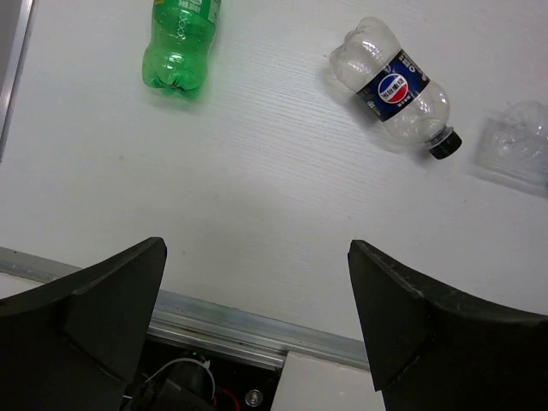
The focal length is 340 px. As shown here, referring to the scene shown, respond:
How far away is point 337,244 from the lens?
1.233 feet

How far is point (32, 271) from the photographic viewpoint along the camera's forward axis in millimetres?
369

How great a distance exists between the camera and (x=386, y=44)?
1.010 feet

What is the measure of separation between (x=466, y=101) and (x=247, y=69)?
0.797 feet

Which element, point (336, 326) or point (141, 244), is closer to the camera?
point (141, 244)

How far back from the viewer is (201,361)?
0.363 m

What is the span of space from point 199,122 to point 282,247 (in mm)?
164

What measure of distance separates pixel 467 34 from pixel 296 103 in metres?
0.202

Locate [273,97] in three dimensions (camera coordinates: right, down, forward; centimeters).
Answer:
(0.7, -12.0, 36.2)

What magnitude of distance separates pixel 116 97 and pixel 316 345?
0.356 m

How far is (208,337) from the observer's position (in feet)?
1.269

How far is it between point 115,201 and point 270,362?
0.821 ft

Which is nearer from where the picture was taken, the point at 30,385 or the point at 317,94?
the point at 30,385

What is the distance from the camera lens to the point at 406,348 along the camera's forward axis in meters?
0.086

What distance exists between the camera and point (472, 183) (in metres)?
0.375

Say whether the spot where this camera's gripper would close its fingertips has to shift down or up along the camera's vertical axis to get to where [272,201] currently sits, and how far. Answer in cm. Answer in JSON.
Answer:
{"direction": "up", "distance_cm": 2.5}

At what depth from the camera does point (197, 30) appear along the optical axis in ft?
1.015

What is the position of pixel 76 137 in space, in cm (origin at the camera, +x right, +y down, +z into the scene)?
(-20.6, -7.7, 35.9)

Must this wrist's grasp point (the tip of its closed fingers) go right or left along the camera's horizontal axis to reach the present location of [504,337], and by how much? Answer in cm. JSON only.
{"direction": "right", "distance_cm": 4.1}

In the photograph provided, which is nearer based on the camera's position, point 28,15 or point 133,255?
point 133,255

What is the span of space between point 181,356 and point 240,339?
6.7cm

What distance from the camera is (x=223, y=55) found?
0.357 metres

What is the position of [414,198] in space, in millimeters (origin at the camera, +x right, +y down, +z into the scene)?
(165, -12, 374)

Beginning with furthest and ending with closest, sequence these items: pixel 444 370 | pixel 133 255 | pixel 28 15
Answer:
pixel 28 15 > pixel 133 255 > pixel 444 370

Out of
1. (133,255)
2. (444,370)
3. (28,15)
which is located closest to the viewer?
(444,370)

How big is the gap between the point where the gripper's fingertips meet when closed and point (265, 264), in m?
0.231

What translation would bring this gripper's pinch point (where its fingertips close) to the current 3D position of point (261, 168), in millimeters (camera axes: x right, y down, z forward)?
(-1, -61, 218)
